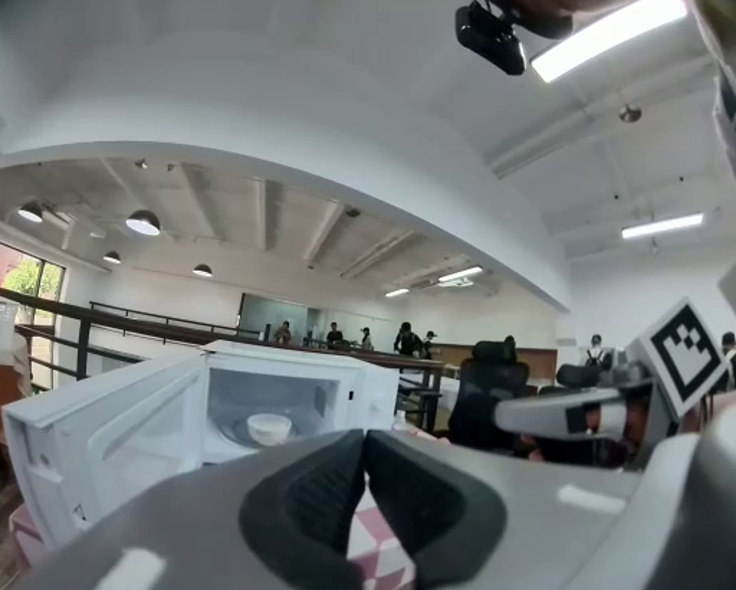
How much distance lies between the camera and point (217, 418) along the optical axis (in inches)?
17.51

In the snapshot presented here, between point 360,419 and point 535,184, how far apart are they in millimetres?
3700

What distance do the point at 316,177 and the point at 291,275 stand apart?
3806mm

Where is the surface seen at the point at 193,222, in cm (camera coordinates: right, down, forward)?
(-364.6, -163.8, 377.3)

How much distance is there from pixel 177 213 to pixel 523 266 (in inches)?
239.94

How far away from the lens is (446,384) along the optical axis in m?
1.72

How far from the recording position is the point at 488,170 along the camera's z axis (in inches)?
97.66

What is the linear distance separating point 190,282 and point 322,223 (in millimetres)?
3194

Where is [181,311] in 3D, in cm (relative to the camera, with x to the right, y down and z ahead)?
(-401.8, 25.6, 379.6)

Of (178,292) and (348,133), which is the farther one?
(178,292)

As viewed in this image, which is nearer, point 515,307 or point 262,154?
point 262,154

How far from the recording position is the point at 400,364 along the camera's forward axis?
142.8cm

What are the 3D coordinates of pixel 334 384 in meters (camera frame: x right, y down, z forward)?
(-0.082, 0.219, 0.495)

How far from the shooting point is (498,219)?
2.41m

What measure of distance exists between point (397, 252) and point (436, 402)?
3.94 meters

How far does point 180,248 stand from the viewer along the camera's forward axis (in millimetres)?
3929

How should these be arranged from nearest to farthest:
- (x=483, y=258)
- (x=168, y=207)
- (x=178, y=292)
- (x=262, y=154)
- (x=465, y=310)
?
(x=262, y=154)
(x=483, y=258)
(x=168, y=207)
(x=178, y=292)
(x=465, y=310)

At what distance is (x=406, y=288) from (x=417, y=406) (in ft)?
13.27

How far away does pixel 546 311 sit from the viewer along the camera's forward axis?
12.730 feet

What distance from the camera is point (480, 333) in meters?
4.76

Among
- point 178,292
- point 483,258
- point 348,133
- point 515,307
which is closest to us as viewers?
point 348,133

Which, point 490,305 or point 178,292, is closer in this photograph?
point 178,292

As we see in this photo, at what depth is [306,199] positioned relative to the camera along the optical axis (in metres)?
3.77
